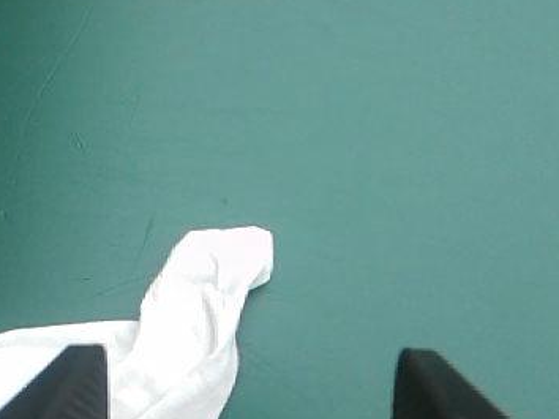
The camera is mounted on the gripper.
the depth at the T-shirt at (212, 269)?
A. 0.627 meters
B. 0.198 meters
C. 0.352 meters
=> C.
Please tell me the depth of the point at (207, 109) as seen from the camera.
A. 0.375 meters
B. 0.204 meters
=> A.
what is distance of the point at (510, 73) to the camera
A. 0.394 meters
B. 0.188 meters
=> A.
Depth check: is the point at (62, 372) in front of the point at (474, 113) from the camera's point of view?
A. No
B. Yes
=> B.
